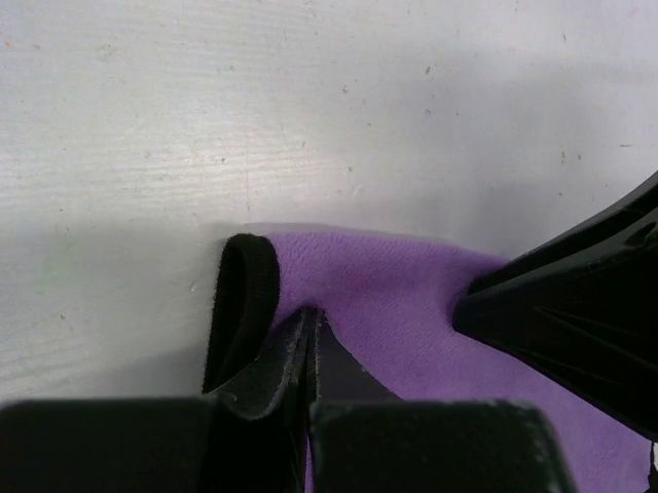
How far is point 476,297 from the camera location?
0.161m

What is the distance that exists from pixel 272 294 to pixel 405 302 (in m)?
0.062

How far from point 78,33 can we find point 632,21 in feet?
0.984

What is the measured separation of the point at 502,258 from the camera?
0.649ft

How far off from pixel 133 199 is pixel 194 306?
39 millimetres

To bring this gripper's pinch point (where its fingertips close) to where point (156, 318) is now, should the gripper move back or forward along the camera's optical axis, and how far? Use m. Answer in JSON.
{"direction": "back", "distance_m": 0.020}

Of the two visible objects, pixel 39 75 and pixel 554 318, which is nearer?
pixel 39 75

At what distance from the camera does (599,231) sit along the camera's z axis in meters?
0.145

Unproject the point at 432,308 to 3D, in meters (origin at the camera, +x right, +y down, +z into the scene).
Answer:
(0.043, 0.026, 0.177)

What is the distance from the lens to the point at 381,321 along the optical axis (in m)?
0.166

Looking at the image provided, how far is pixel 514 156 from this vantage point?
0.202 metres

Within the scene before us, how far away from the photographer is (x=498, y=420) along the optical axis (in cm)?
3.3

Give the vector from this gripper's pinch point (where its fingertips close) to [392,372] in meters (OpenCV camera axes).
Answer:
(0.032, 0.027, 0.021)

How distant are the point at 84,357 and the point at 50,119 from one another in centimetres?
7.1

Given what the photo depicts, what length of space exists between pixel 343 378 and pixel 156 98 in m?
0.104

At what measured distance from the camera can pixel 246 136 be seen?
14.0 cm

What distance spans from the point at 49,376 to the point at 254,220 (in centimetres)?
7.7

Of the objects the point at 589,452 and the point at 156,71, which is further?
the point at 589,452

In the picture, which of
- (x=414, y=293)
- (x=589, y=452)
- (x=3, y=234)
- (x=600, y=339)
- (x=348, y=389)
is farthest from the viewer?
(x=589, y=452)

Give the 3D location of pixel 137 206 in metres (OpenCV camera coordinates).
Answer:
(-0.062, -0.013, 0.125)

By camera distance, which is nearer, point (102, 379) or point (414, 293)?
point (102, 379)

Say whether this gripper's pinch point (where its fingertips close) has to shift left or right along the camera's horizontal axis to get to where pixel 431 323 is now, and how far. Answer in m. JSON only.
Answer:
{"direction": "right", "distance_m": 0.051}

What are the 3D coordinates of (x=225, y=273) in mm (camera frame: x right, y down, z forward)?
(-37, 8, 134)

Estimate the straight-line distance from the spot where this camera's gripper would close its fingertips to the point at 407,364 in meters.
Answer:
0.053

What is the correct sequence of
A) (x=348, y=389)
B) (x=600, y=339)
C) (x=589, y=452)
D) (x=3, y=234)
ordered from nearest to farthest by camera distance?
(x=348, y=389) < (x=3, y=234) < (x=600, y=339) < (x=589, y=452)

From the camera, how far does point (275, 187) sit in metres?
0.145

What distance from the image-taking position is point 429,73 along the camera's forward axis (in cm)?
17.5
